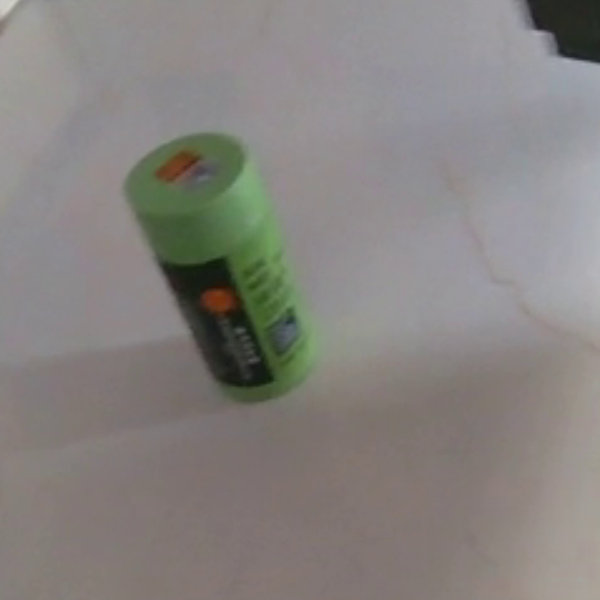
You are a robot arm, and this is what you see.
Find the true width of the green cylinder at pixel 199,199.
47 mm.
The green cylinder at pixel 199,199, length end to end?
114 mm.
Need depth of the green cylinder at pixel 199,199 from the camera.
360 mm.
